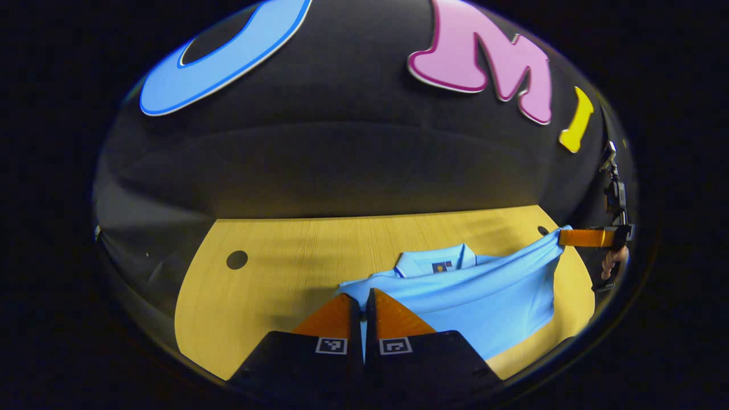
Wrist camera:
[INFO] depth at the collar: 317 millimetres
[INFO] straight-line distance the wooden table at x=273, y=273 to the spot at x=470, y=151: 417 millimetres
[INFO] distance the spot at x=360, y=181 to the spot at x=265, y=316: 304 millimetres
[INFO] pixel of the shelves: shelves not found
[INFO] light-blue shirt position in the image: x=472, y=296
